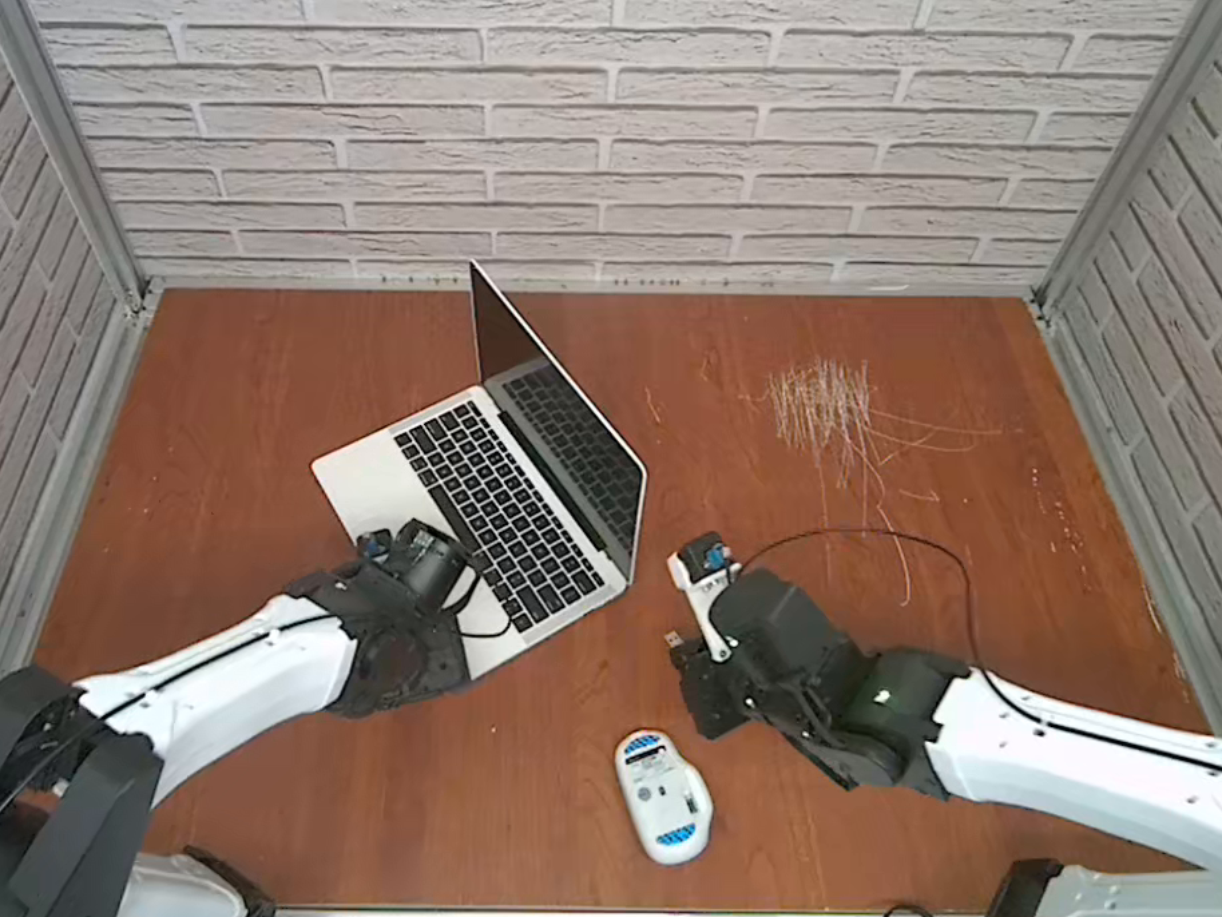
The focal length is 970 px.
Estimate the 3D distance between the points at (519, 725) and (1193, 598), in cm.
71.9
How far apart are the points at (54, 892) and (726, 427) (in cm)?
81.8
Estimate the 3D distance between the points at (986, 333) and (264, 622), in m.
0.964
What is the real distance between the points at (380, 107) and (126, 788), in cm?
80.6
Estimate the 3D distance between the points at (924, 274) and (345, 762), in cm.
92.1
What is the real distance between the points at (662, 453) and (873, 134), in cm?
43.4
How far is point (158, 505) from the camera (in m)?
1.029
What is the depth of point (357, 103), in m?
1.068
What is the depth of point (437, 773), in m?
0.862
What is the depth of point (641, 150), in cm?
111.4
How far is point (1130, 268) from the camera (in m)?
1.122
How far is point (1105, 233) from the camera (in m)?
1.157
